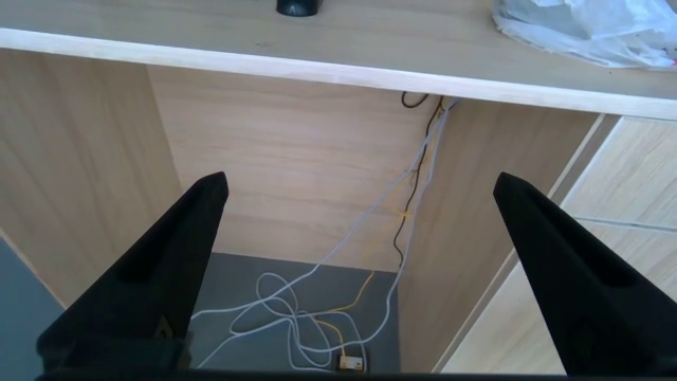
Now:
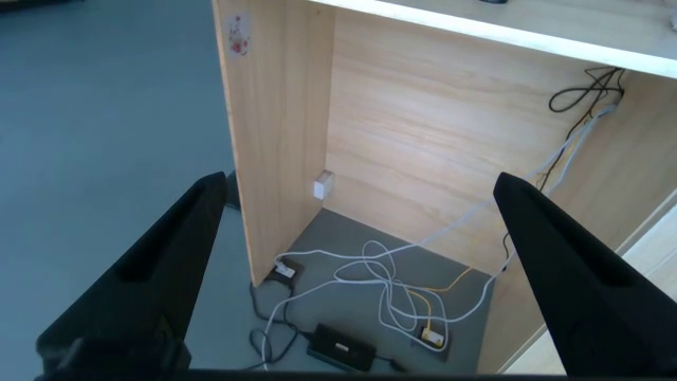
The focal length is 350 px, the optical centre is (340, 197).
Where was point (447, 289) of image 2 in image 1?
[355, 302]
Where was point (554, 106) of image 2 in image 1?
[407, 101]
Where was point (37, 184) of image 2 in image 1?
out of view
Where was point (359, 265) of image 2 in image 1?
[256, 307]
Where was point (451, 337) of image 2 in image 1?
[368, 355]
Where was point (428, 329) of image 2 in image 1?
[345, 356]
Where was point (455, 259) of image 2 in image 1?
[357, 267]
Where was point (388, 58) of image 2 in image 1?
[219, 78]
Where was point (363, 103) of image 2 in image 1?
[207, 132]
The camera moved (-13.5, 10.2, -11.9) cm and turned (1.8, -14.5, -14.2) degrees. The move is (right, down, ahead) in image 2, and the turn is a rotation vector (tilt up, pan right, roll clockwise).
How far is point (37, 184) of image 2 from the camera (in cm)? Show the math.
Same point in image 1: out of view, so can't triangulate
Depth ≈ 150.5 cm
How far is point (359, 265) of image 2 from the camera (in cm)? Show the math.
Same point in image 1: (256, 307)
Lens distortion: small
Without the rotation = (256, 307) rotated by (-1.8, 14.5, 14.2) degrees = (320, 302)
Parallax in x = 320 − 359 = -39 px
Pixels from centre = 320 − 340 = -20 px
Depth = (focal length × move right − pixels from centre × move ahead) ÷ parallax = (350 × (-13.5) − (-20) × (-11.9)) ÷ (-39) = (-4725 − 238) ÷ (-39) = -4963 ÷ (-39) = 127.3 cm
